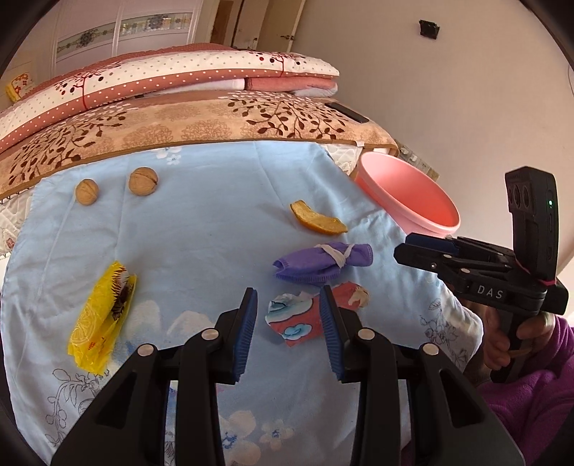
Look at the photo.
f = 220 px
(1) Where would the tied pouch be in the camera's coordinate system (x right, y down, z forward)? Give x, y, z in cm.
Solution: 3.0, 2.0, 18.6
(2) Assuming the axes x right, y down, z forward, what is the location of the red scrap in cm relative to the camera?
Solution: 1.0, 6.0, 15.2
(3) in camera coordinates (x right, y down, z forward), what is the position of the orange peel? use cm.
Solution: 3.4, -1.4, 24.5
